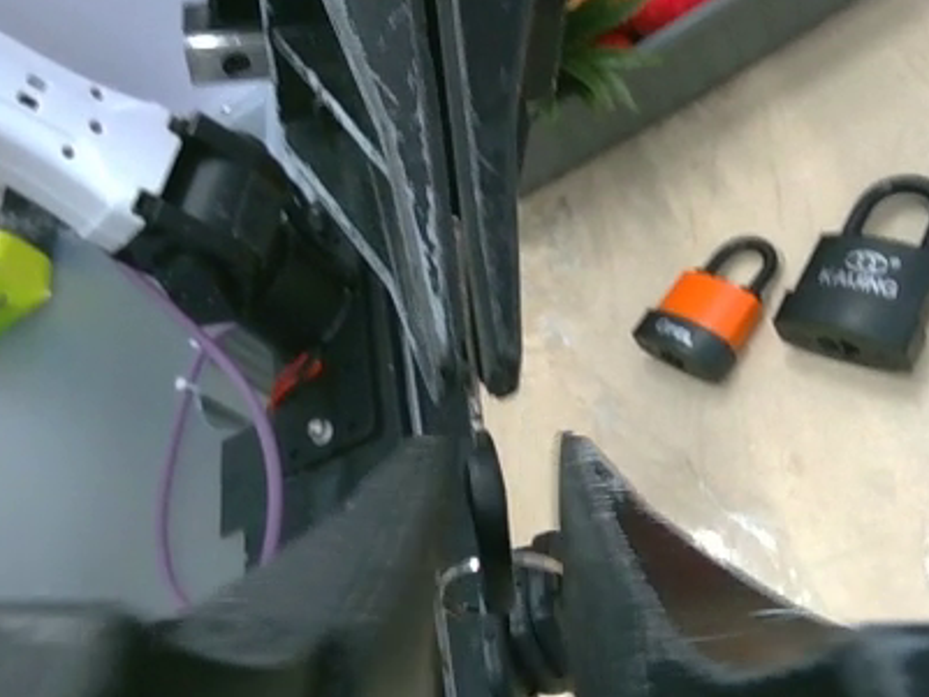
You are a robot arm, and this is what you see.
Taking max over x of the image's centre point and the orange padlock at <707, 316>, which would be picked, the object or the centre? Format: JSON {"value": "the object"}
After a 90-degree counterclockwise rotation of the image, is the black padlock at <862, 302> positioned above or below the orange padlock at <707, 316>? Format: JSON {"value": "above"}
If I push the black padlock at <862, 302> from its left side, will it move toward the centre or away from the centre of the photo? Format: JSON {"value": "away from the centre"}
